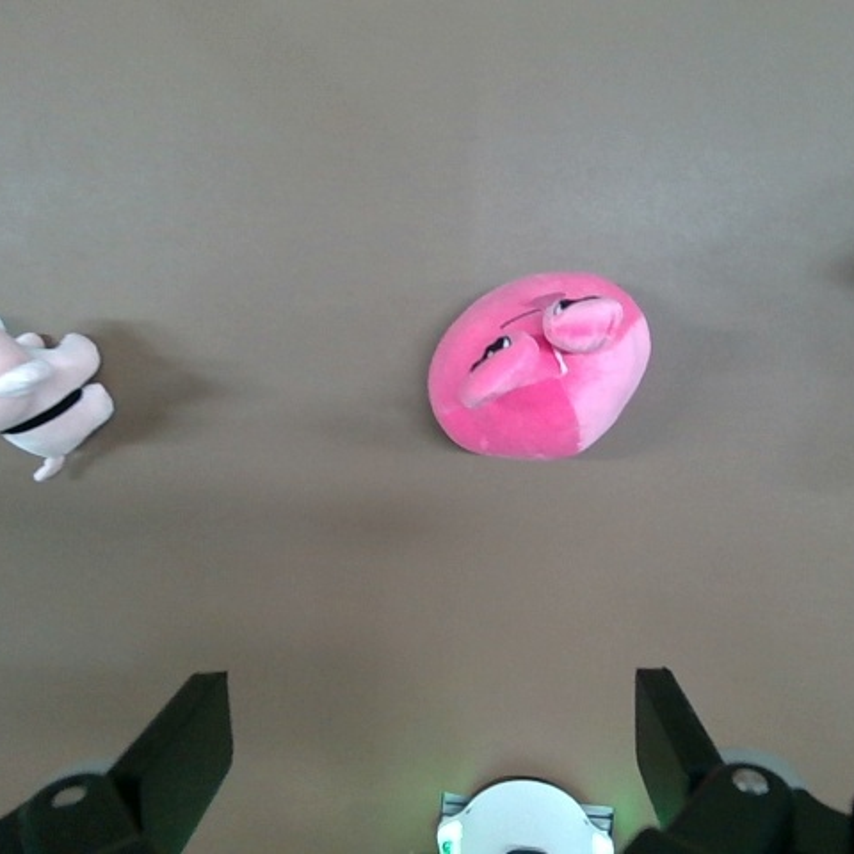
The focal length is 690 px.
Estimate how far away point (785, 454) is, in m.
0.648
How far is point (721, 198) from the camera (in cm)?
60.8
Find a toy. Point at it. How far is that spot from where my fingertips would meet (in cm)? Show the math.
Where the fingertips would meet: at (434, 680), depth ≈ 16.4 cm
Toy: at (536, 369), depth ≈ 48.7 cm
Forward = object depth - fingertip depth = 48.7 - 16.4 = 32.3 cm
Right of the fingertips ≈ 5.1 cm
Down from the fingertips ≈ -10.2 cm
Distance = √(forward² + right² + down²) = √(32.3² + 5.1² + (-10.2)²) = 34.3 cm
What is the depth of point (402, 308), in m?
0.648
